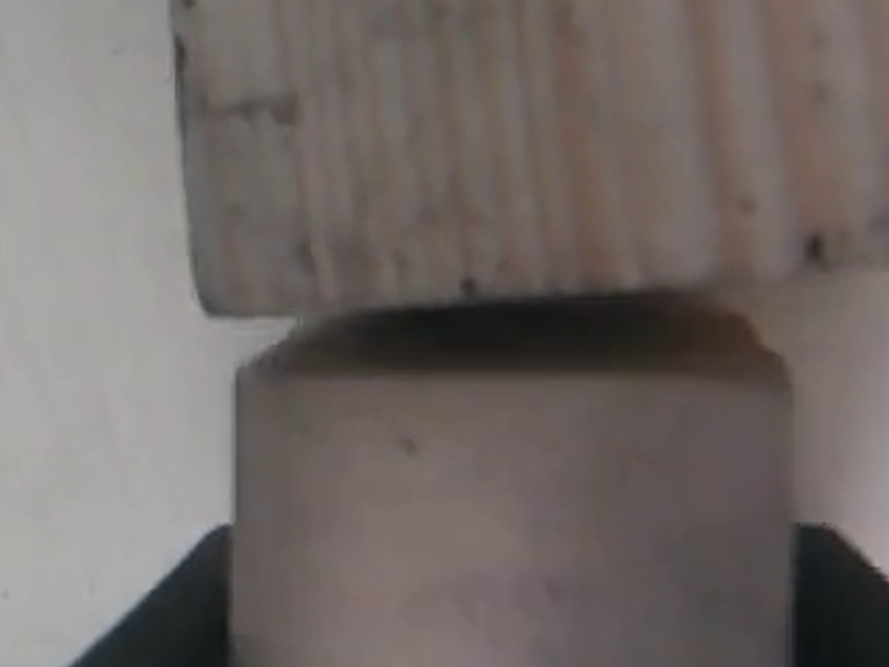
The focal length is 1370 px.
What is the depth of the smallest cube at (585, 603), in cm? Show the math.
True size ≈ 3.7 cm
Endpoints: (233, 594), (791, 609)
Size in the image = √((791 − 233)² + (609 − 594)²) = 558 px
Depth = focal length × true size ÷ size in the image = 1370 × 3.7 ÷ 558 = 9.1 cm
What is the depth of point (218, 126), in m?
0.085
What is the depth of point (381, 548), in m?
0.092
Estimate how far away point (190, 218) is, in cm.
8.5
